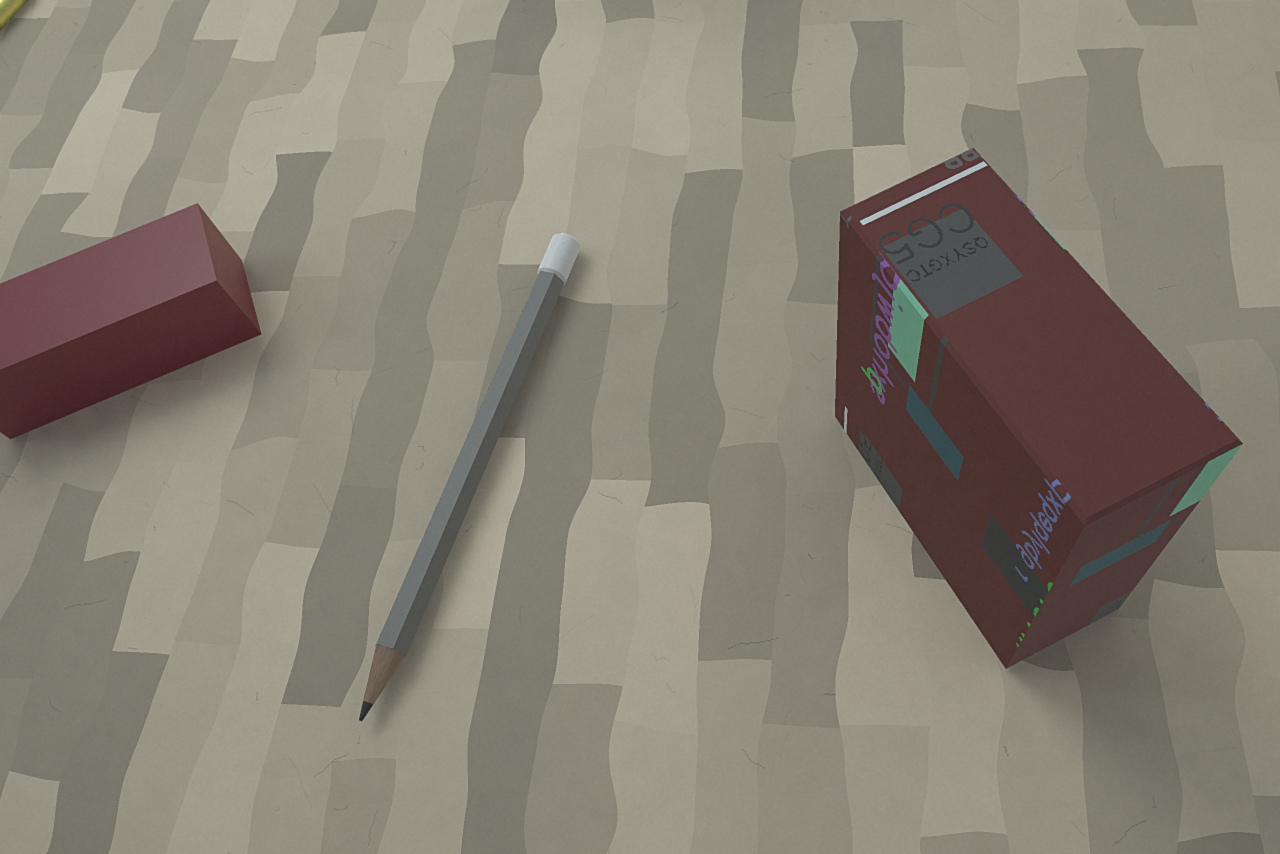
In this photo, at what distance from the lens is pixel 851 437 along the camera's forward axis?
25.8cm

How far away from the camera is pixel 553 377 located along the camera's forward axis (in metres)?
0.283

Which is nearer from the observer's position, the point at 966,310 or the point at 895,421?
the point at 966,310

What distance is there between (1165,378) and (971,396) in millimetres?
30

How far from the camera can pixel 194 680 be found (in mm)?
256

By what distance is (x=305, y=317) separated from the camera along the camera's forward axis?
305mm

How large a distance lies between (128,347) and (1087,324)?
24.3 centimetres

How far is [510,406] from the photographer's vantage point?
27.5 cm

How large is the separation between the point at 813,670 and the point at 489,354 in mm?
122

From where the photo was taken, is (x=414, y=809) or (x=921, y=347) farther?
(x=414, y=809)

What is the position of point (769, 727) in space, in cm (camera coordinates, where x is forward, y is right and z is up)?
(23.0, 2.8, -6.6)

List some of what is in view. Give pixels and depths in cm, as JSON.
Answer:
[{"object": "box", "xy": [1011, 406], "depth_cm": 17.1}]

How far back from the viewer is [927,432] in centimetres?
20.6

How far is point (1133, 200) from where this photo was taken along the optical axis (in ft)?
0.925

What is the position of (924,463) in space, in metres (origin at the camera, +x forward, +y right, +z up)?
(0.216, 0.058, -0.007)

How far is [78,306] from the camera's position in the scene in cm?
28.5

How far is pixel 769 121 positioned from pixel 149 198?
0.651 feet

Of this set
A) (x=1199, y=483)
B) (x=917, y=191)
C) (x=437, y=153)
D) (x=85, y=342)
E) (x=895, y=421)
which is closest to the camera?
(x=1199, y=483)
